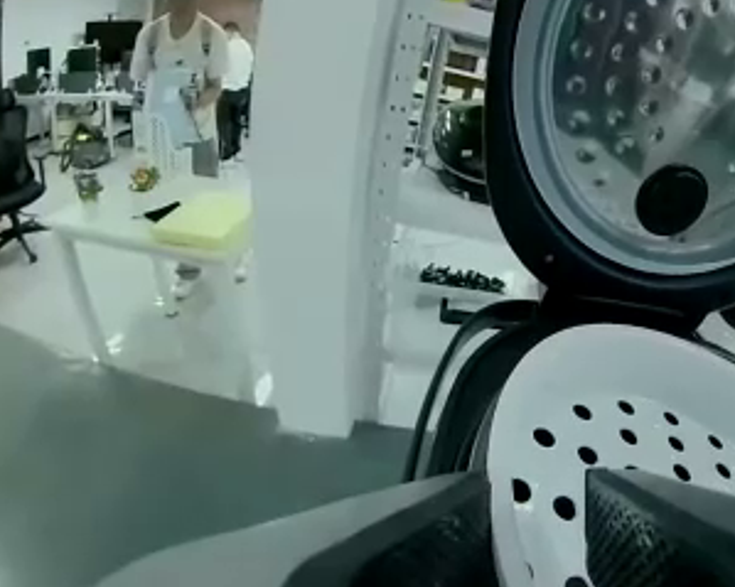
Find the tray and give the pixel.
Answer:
[706,438]

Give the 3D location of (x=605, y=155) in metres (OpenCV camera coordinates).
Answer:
(0.118, -0.076, 0.160)

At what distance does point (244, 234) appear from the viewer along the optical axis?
1271 millimetres

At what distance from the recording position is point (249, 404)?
1306 mm

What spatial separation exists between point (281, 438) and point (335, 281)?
0.610 metres

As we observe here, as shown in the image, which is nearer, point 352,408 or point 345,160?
point 345,160

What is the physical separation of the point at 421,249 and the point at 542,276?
4.310 ft

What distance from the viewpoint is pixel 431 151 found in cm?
110.3

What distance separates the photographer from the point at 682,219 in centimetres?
16.6

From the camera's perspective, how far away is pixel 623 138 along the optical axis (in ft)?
0.500

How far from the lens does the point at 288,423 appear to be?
1.190 meters

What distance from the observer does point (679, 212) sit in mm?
164

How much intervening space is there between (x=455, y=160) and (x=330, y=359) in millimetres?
596

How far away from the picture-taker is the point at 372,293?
3.322ft

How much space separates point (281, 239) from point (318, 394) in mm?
456

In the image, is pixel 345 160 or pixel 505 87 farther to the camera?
pixel 345 160

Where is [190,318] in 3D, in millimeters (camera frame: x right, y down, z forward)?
(-831, 109, 1842)

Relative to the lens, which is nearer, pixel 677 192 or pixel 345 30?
pixel 677 192
